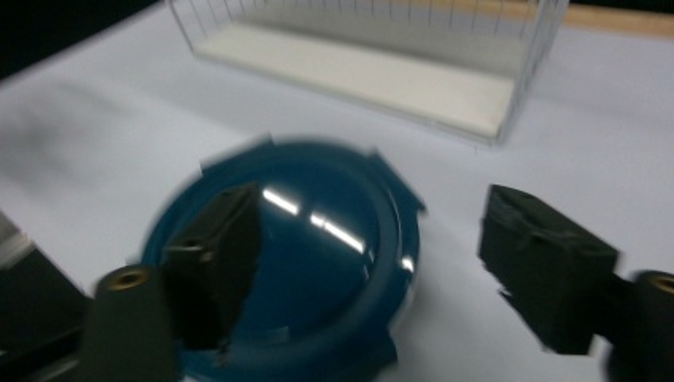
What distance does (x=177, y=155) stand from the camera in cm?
33.7

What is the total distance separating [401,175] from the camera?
0.931 feet

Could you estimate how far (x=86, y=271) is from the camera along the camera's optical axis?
26.1 centimetres

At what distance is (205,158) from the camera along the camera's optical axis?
1.076ft

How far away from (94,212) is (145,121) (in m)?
0.12

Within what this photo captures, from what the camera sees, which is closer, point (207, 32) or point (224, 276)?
point (224, 276)

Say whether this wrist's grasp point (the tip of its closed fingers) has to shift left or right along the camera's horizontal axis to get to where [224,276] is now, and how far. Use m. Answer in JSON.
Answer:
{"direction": "left", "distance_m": 0.032}

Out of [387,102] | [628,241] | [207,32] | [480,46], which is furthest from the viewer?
[207,32]

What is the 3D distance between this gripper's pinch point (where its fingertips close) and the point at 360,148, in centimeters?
20.3

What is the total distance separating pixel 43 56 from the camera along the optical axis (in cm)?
53.1

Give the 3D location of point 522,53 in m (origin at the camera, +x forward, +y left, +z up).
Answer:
(0.348, -0.188, 0.139)

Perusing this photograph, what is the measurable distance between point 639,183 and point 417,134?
0.17 meters

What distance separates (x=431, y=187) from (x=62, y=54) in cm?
61.5

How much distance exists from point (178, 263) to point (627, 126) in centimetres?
35.7

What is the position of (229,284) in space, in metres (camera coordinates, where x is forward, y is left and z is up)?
(0.076, 0.023, -0.021)

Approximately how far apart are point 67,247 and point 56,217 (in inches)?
1.69

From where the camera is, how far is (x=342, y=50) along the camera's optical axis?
0.40 metres

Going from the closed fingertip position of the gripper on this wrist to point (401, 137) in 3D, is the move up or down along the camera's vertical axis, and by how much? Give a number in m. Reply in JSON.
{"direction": "up", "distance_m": 0.054}

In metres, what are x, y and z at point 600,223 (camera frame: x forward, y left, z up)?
(0.234, -0.180, -0.023)

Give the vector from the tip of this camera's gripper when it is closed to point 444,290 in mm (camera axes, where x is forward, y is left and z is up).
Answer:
(107, -60, -57)

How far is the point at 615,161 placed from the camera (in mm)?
266

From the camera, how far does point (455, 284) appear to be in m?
0.22

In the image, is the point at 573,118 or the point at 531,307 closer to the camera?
the point at 531,307

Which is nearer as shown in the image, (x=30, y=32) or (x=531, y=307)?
(x=531, y=307)

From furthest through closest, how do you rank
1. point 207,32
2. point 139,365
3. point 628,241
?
point 207,32 > point 628,241 > point 139,365

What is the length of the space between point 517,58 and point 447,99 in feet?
0.32

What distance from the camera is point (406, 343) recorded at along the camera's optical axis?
0.20 metres
